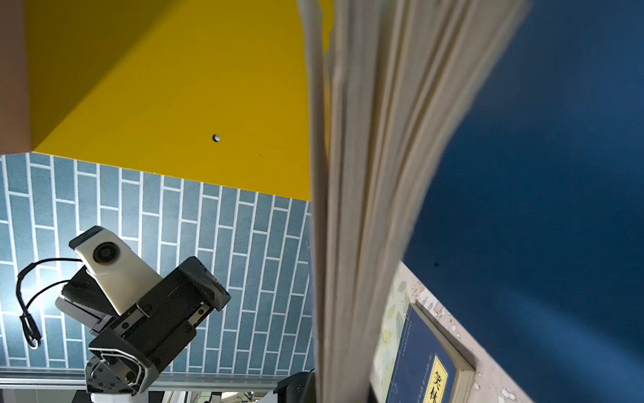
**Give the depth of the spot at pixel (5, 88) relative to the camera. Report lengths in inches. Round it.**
About 8 inches from the camera.

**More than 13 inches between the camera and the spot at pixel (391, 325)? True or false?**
true

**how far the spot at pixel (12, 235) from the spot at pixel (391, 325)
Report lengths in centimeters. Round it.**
Roughly 80 centimeters.

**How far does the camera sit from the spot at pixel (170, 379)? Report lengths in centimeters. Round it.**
77 centimeters.

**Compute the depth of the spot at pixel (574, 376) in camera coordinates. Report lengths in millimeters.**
I'd estimate 66 millimeters.

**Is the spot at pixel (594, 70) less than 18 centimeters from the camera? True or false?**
true

